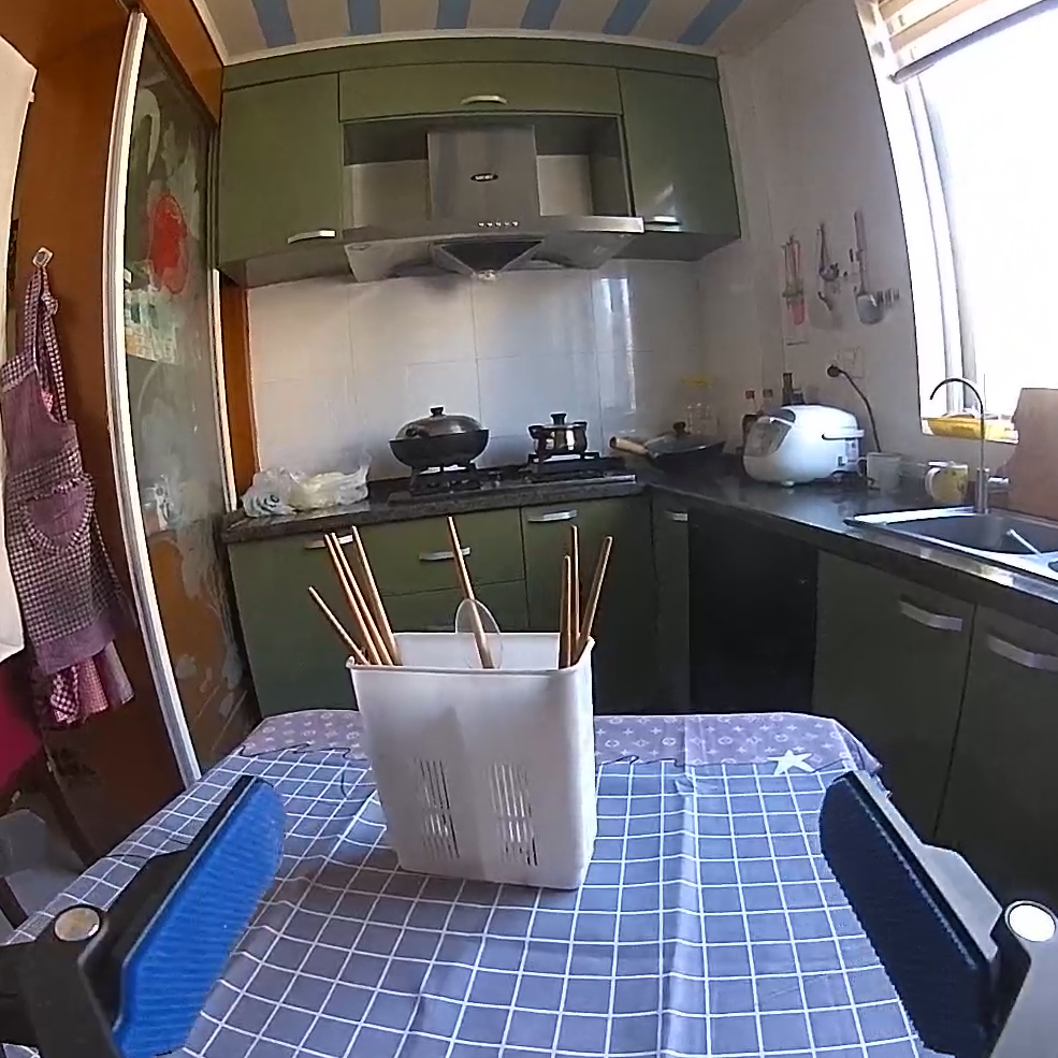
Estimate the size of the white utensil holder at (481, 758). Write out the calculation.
Real span ≈ 15.7 cm
Edges: (473, 641), (473, 878)
Span in the image = 878 - 641 = 237 px
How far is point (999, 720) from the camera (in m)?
0.704
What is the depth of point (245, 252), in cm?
169.3
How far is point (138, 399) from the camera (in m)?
1.239
